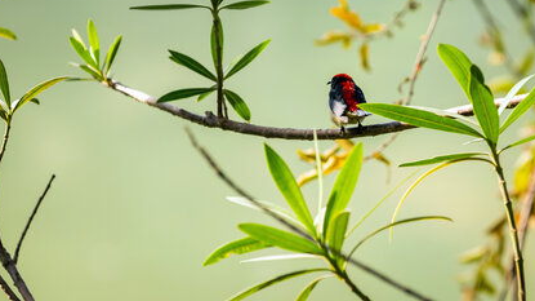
Please tell me the depth of the narrow leaf at (419, 118) as seen from the camera. Answer in cm. Roughly is fine. 74 cm
What would the plant stem at (218, 60) measure tip to tip? Answer in cm. Roughly is fine. 15 cm
What's the real length of the thin twig at (31, 218), longest dimension? Answer in cm. Roughly is fine. 13 cm
